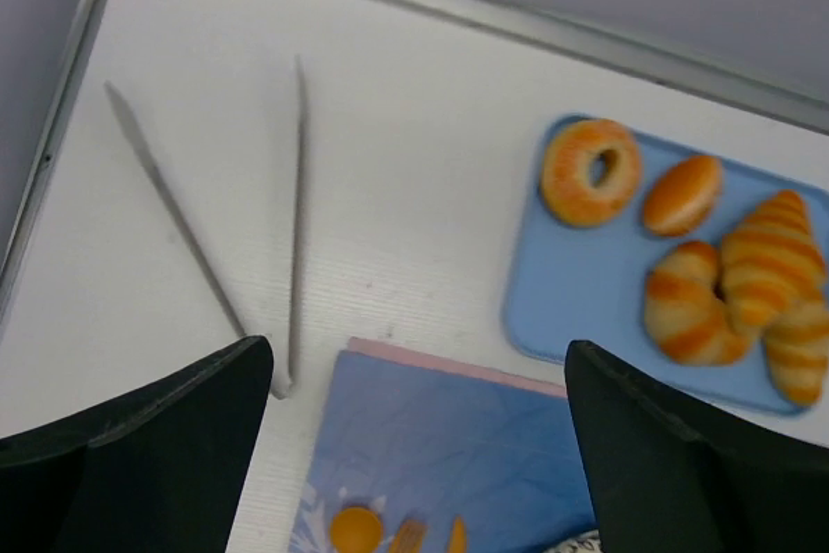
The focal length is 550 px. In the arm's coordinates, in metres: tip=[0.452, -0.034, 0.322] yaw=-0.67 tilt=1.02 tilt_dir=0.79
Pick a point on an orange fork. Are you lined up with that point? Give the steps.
Orange fork: pixel (408, 541)
Going straight down, the gripper lands at: (366, 353)
Gap right in the image ~ 0.036 m
Gap up in the image ~ -0.149 m
Image right, in the arm's axes = (cos(yaw), sin(yaw)) = (cos(-0.67), sin(-0.67)) = (0.784, -0.621)
Image up, in the arm's axes = (-sin(yaw), cos(yaw)) = (0.621, 0.784)
Move = gap right * image right + gap up * image up = 0.036 * (0.784, -0.621) + (-0.149) * (0.621, 0.784) = (-0.064, -0.139) m
New position = tip + move = (0.452, -0.034) + (-0.064, -0.139) = (0.388, -0.173) m
Distance to move = sqrt((-0.064)**2 + (-0.139)**2) = 0.153 m
Lined up (within 0.02 m)? 0.153 >= 0.02, so no
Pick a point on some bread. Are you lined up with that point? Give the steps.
Bread: pixel (683, 195)
Going straight down, the gripper lands at: (366, 353)
Gap right in the image ~ 0.255 m
Gap up in the image ~ 0.132 m
Image right, in the arm's axes = (cos(yaw), sin(yaw)) = (cos(-0.67), sin(-0.67)) = (0.784, -0.621)
Image up, in the arm's axes = (-sin(yaw), cos(yaw)) = (0.621, 0.784)
Move = gap right * image right + gap up * image up = 0.255 * (0.784, -0.621) + 0.132 * (0.621, 0.784) = (0.282, -0.055) m
New position = tip + move = (0.452, -0.034) + (0.282, -0.055) = (0.734, -0.089) m
Distance to move = sqrt(0.282**2 + (-0.055)**2) = 0.287 m
Lined up (within 0.02 m)? 0.287 >= 0.02, so no
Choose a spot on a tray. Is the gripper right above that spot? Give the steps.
Tray: pixel (578, 278)
Going straight down, the gripper lands at: (366, 353)
Gap right in the image ~ 0.181 m
Gap up in the image ~ 0.067 m
Image right, in the arm's axes = (cos(yaw), sin(yaw)) = (cos(-0.67), sin(-0.67)) = (0.784, -0.621)
Image up, in the arm's axes = (-sin(yaw), cos(yaw)) = (0.621, 0.784)
Move = gap right * image right + gap up * image up = 0.181 * (0.784, -0.621) + 0.067 * (0.621, 0.784) = (0.184, -0.060) m
New position = tip + move = (0.452, -0.034) + (0.184, -0.060) = (0.636, -0.094) m
Distance to move = sqrt(0.184**2 + (-0.060)**2) = 0.194 m
Lined up (within 0.02 m)? 0.194 >= 0.02, so no
